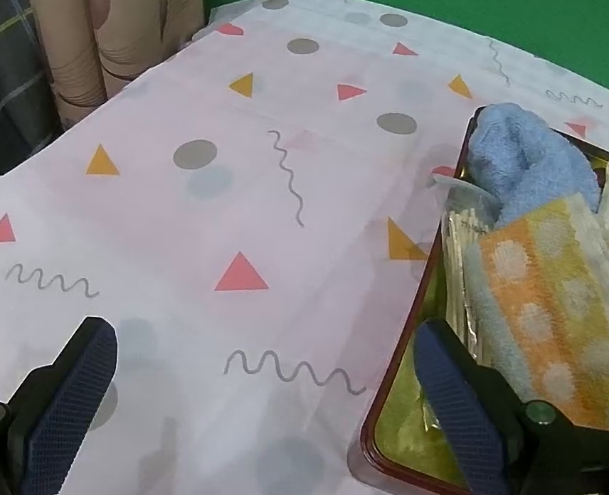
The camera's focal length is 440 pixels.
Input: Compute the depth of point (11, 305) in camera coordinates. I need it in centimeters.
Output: 22 cm.
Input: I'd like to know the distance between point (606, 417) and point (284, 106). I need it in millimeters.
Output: 298 mm.
